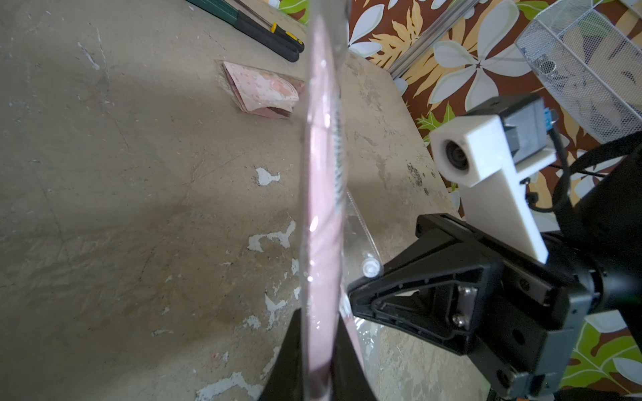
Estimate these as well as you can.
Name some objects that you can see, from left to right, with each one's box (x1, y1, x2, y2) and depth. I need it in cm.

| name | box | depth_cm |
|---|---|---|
| dark green tool | [187, 0, 299, 62] | 32.4 |
| pink plastic packet | [223, 61, 303, 118] | 28.6 |
| yellow black tool | [234, 0, 305, 53] | 37.1 |

